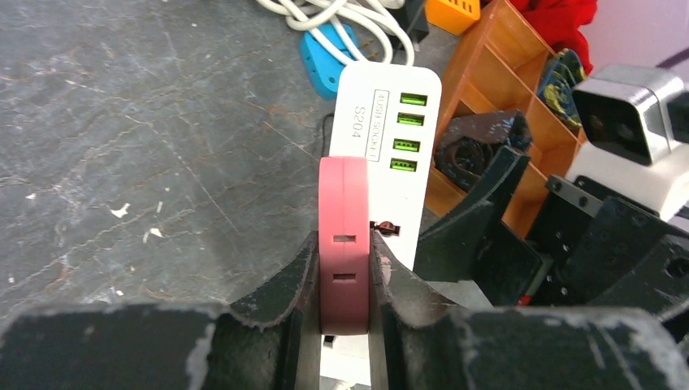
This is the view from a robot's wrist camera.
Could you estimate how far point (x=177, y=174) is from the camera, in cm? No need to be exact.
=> 25
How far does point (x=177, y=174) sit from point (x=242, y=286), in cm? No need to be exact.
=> 9
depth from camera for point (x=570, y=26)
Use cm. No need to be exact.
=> 41
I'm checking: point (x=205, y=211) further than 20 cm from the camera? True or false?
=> True.
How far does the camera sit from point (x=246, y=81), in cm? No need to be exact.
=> 29
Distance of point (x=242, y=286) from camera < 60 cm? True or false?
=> True.
